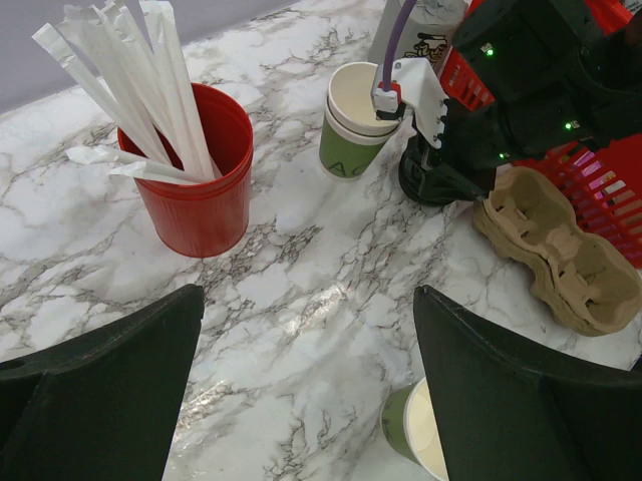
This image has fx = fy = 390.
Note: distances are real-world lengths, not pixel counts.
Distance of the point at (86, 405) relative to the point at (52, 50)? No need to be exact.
27 cm
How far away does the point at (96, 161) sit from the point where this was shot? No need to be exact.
25 cm
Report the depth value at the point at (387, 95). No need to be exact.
32 cm
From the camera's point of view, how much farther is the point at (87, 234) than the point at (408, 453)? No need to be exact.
9 cm
